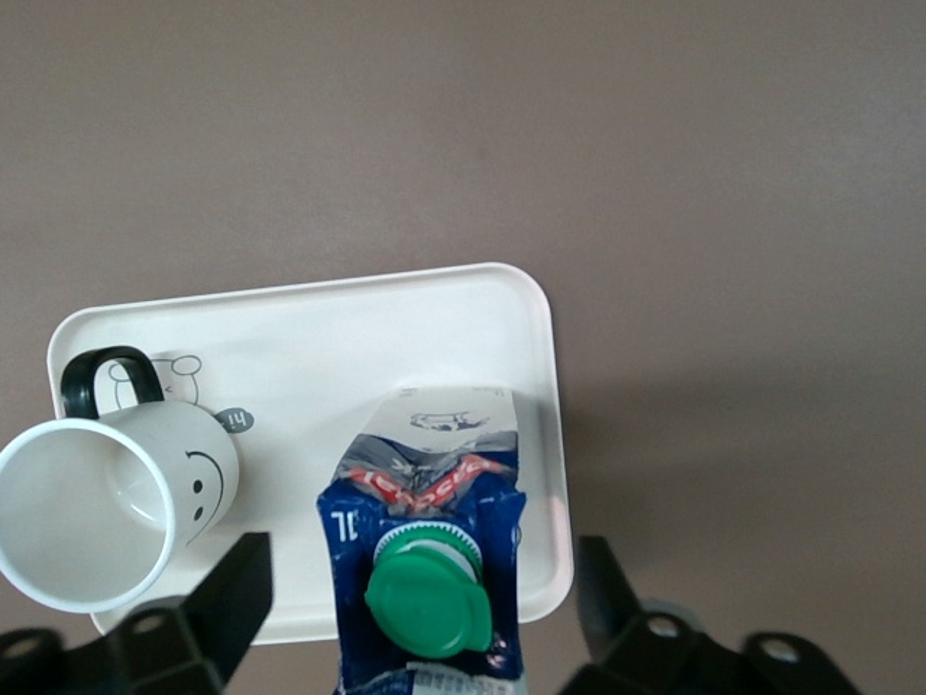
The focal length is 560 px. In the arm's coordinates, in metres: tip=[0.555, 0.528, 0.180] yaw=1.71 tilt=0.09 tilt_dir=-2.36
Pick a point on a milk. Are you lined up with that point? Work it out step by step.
Milk: at (424, 556)
Going straight down, the gripper lands at: (429, 553)
Offset right in the picture ≈ 0.001 m
Offset up in the picture ≈ 0.007 m
Picture right, in the arm's axes = (cos(yaw), sin(yaw)) = (cos(1.71), sin(1.71)) = (-0.139, 0.990)
Picture up, in the arm's axes = (-sin(yaw), cos(yaw)) = (-0.990, -0.139)
Move = offset right * picture right + offset up * picture up = 0.001 * (-0.139, 0.990) + 0.007 * (-0.990, -0.139) = (-0.007, 0.000) m
Goal = tip + move = (0.555, 0.528) + (-0.007, 0.000) = (0.548, 0.528) m
Length of the move = sqrt((-0.007)^2 + 0.000^2) = 0.007 m
Lined up (within 0.02 m)? 0.007 < 0.02, so yes
